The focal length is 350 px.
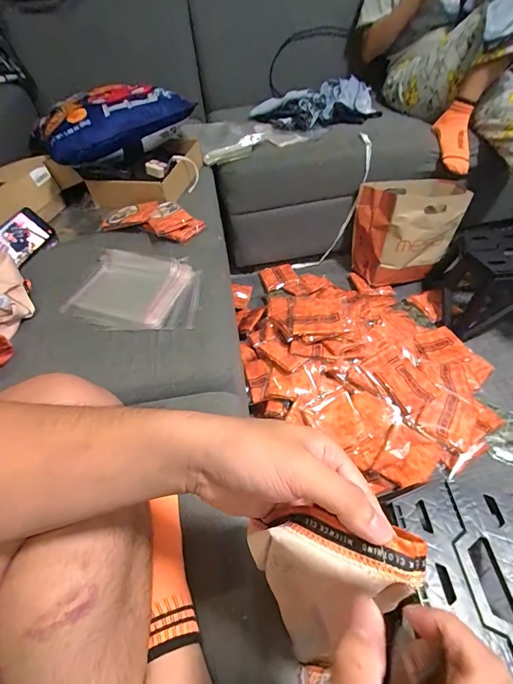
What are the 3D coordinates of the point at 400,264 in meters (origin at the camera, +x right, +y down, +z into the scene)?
(0.455, -0.244, 1.120)

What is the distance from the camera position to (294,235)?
1240 mm

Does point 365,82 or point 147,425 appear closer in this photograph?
point 147,425

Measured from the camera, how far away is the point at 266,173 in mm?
1065

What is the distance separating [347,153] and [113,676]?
3.847 ft

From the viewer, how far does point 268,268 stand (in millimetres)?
1307

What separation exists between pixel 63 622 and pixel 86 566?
0.04m

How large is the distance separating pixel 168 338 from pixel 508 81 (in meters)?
1.24

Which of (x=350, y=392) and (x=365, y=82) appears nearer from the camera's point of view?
(x=350, y=392)

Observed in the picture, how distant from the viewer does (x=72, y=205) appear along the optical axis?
892mm

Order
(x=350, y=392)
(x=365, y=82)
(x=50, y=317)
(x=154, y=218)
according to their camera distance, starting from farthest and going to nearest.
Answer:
(x=365, y=82) → (x=350, y=392) → (x=154, y=218) → (x=50, y=317)

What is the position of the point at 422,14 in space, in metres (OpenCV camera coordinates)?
(0.511, -1.004, 1.088)

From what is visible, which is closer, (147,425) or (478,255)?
(147,425)

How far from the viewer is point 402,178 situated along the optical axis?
1.10 meters

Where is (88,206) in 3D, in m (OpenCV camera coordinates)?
(-0.422, -0.340, 0.890)

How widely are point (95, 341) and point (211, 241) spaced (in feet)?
1.10

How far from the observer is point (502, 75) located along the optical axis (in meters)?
1.01

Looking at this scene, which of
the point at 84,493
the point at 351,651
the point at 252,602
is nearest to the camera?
the point at 351,651

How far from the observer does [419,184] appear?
108.5 centimetres

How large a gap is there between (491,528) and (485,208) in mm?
1113

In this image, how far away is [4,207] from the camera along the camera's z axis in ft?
2.68

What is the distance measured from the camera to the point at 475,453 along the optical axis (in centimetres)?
81.8

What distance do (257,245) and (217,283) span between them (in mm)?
634
